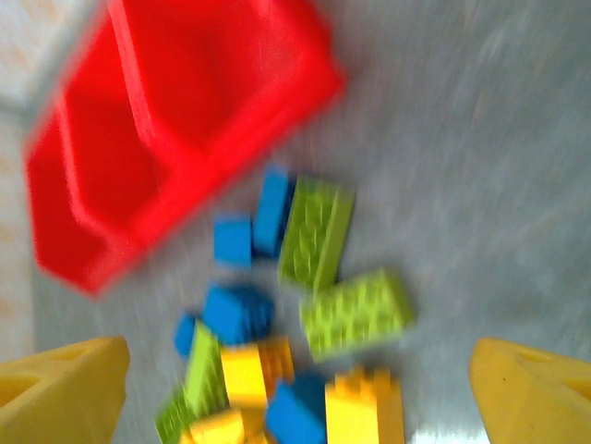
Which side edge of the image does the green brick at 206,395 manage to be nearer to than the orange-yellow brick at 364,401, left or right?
left
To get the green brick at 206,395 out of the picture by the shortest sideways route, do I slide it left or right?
left
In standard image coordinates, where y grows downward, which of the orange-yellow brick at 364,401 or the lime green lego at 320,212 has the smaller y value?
the lime green lego
